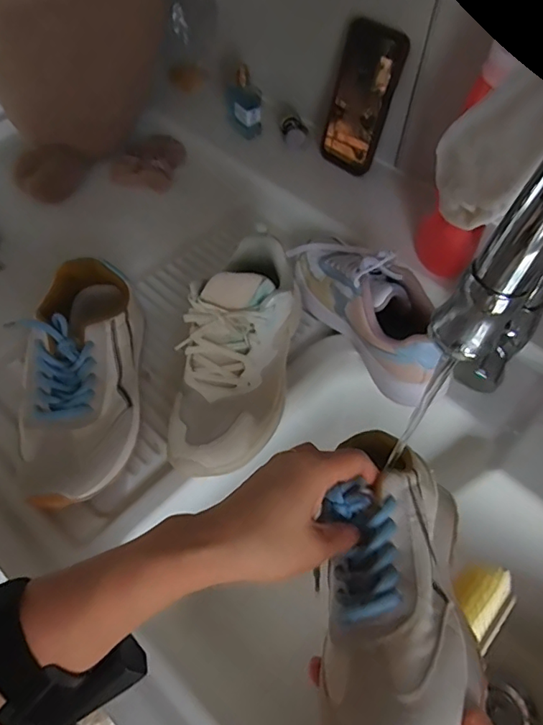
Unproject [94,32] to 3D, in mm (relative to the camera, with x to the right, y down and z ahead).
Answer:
(-209, -389, 599)

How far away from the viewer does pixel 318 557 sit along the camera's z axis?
29.8cm

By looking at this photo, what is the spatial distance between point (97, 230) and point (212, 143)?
8.33 inches

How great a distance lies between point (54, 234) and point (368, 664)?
0.585 metres

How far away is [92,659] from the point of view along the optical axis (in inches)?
10.83

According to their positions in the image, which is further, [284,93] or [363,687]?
[284,93]

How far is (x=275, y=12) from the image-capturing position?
686 millimetres

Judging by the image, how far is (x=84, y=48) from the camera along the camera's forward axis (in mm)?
606

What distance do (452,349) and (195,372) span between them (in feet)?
0.909

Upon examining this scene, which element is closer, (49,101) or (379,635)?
(379,635)

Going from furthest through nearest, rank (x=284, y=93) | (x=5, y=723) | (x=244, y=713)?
(x=284, y=93)
(x=244, y=713)
(x=5, y=723)

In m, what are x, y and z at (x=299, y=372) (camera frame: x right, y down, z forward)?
(0.029, 0.011, 0.541)

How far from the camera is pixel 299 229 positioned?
0.676m

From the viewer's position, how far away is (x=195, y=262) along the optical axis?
2.093 feet

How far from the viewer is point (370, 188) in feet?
2.183

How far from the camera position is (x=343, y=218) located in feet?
2.190

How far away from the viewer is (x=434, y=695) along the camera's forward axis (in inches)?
10.12

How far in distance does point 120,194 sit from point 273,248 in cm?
29.3

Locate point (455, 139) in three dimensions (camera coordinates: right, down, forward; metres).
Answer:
(0.085, -0.103, 0.235)

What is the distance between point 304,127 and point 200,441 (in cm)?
48.4

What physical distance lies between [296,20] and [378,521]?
66.6cm

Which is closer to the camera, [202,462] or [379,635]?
[379,635]

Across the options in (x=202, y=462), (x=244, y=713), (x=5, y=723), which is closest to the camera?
(x=5, y=723)
